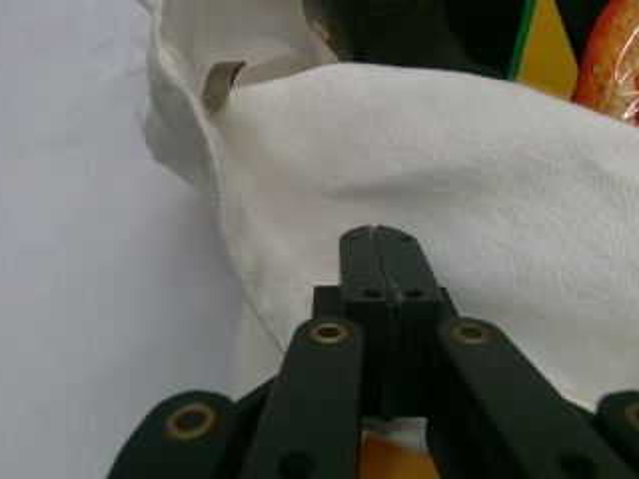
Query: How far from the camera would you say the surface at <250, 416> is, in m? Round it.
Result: 0.06 m
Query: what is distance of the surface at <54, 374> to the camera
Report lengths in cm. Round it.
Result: 14 cm
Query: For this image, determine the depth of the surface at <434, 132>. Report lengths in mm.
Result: 97 mm
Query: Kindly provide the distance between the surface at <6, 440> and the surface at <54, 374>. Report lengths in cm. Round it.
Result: 2 cm
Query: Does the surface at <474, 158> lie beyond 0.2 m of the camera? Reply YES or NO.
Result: NO
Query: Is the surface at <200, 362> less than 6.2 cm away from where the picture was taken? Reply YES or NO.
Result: NO
